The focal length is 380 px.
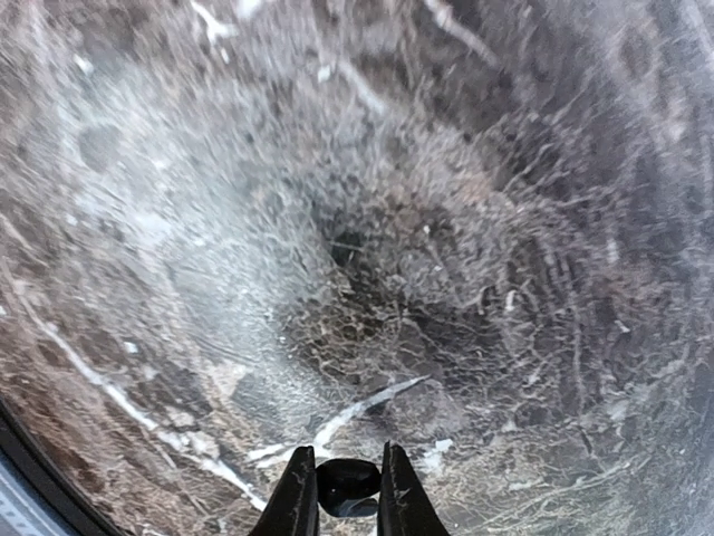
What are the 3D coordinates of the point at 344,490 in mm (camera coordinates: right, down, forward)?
(0, 49, 76)

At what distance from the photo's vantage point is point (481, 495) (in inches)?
5.20

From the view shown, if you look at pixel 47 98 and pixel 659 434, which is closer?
pixel 47 98

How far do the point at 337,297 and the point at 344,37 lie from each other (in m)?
0.07

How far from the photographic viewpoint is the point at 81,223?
104mm

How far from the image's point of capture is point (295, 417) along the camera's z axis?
0.398ft

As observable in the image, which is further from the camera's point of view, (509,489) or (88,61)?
(509,489)

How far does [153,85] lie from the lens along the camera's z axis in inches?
3.67

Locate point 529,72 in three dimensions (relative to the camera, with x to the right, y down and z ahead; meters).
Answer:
(0.052, -0.056, 0.091)

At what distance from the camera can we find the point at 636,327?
0.11 meters

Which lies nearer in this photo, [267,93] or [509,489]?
[267,93]

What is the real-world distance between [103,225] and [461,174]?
0.11m

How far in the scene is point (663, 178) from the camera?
9.7 centimetres

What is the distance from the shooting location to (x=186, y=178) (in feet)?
0.33

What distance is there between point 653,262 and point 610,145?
46 mm

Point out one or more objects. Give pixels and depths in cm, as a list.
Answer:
- small dark earbud (348, 484): 7.7 cm
- marble table (446, 223): 10.3 cm

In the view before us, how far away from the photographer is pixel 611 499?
0.14 m

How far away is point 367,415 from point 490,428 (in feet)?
0.15
